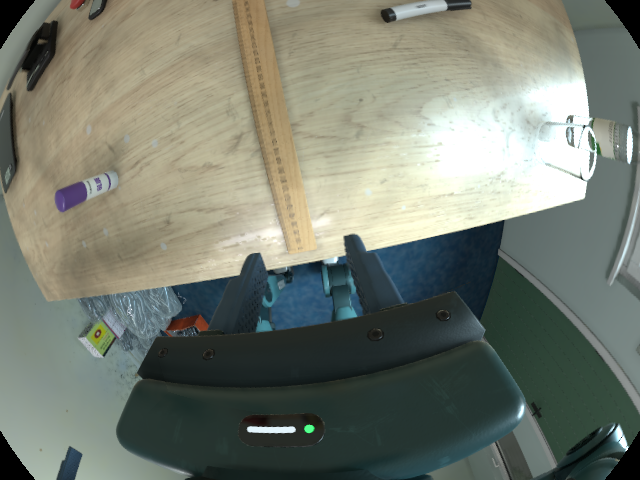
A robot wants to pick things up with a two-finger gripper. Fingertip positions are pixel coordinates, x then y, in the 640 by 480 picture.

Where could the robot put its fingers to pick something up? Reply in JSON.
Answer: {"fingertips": [[74, 173], [83, 212]]}

